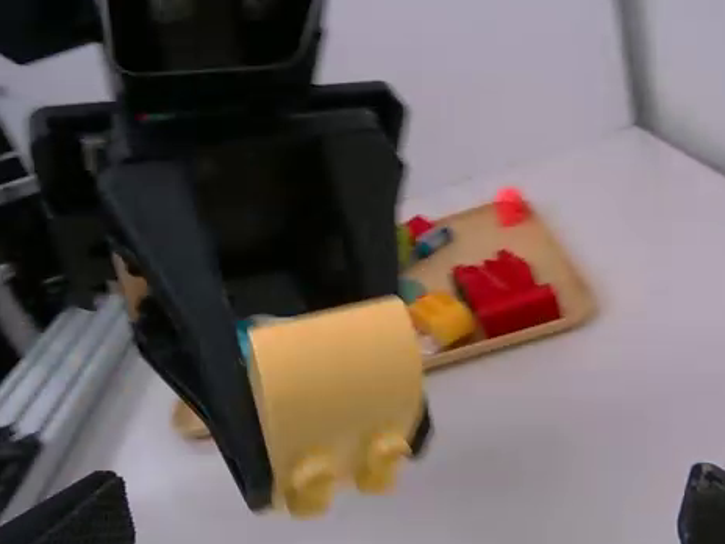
Query: By how much should the gripper move forward to bring its tips level with the block?
a. 3 centimetres b. 6 centimetres
Result: a. 3 centimetres
Query: In image terms, is the block left of the end effector?
a. No b. Yes
Result: b. Yes
